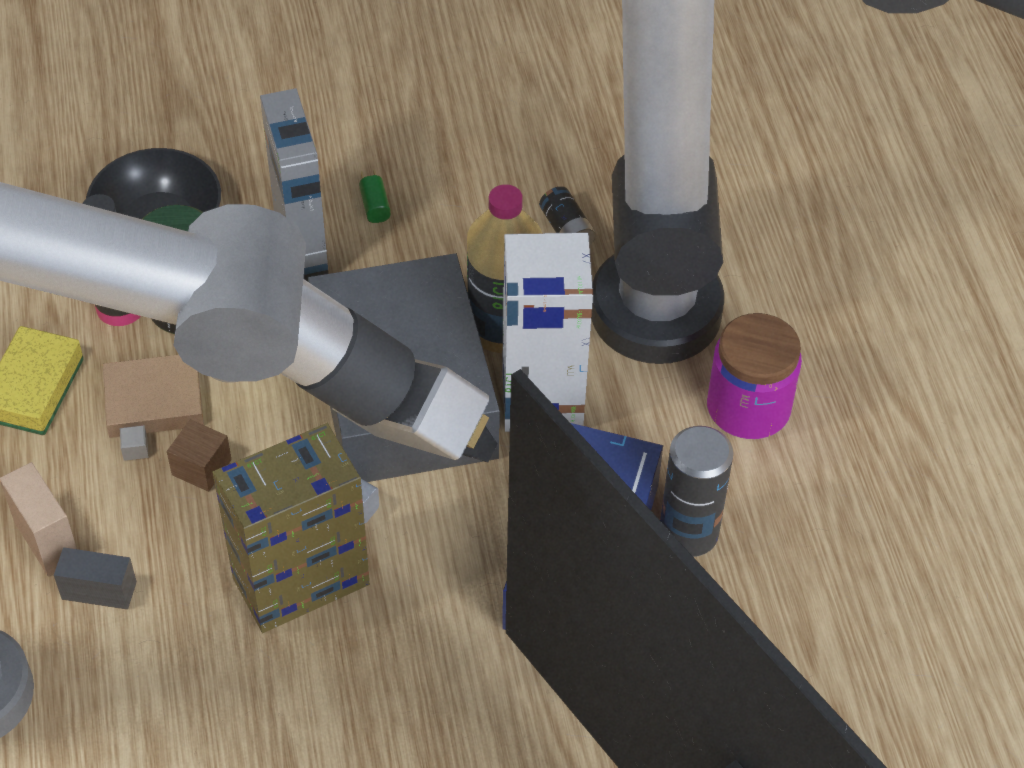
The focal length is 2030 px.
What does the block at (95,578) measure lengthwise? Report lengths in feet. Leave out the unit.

0.2

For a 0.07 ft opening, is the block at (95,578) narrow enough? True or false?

false

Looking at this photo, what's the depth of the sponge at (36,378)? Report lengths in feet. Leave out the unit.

6.1

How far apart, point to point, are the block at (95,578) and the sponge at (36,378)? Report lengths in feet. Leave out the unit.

0.8

